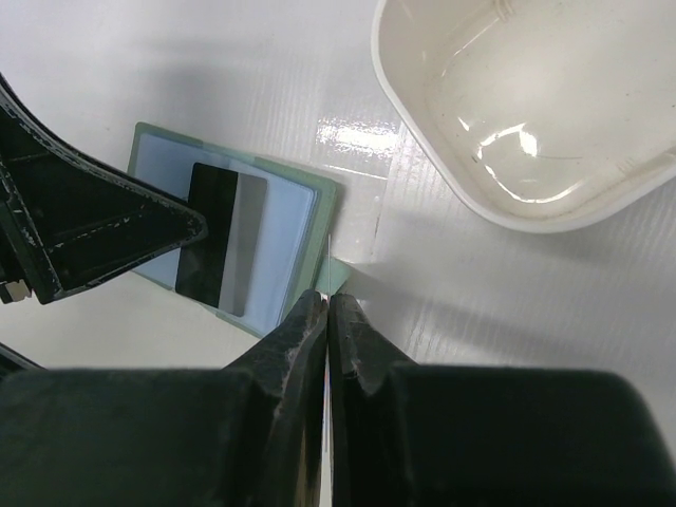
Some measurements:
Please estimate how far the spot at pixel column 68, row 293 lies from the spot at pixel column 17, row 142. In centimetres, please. Around 6.8cm, point to point.
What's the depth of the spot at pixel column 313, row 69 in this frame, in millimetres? The depth is 232mm.
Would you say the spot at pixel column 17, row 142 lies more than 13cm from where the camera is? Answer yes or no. Yes.
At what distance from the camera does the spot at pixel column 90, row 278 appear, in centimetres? Close to 19.7cm.
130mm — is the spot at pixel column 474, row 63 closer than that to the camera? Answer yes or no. No.
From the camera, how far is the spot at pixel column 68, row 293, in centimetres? Depth: 19.0cm.
